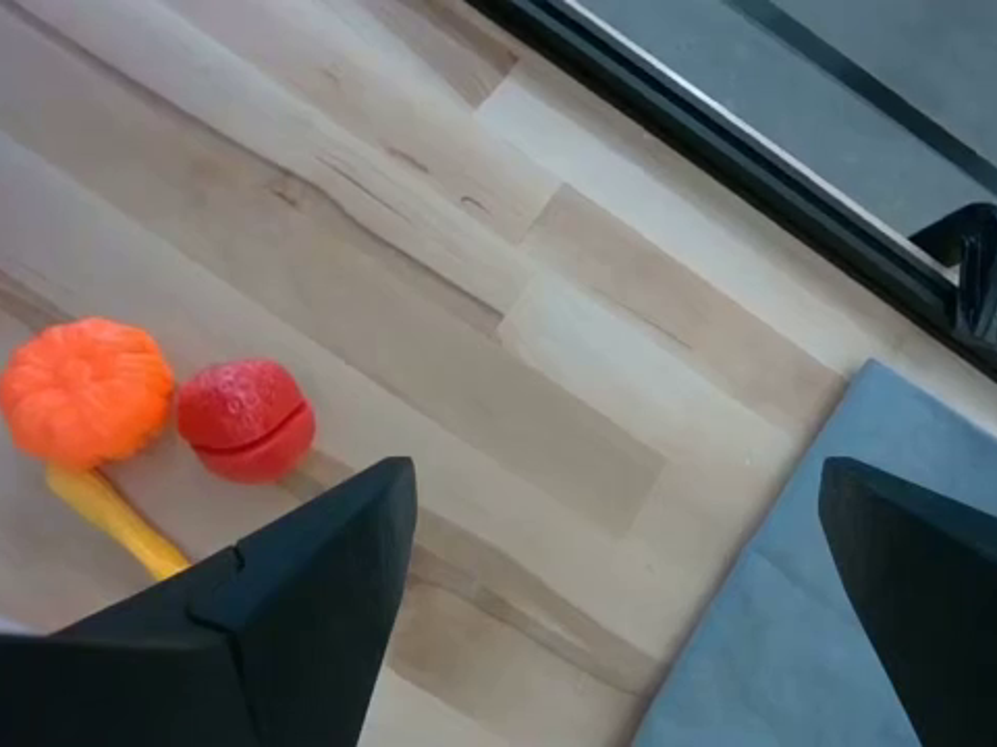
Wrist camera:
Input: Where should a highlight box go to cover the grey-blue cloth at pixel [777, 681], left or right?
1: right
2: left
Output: 1
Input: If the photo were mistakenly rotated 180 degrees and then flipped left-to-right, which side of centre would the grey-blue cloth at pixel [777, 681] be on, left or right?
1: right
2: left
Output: 1
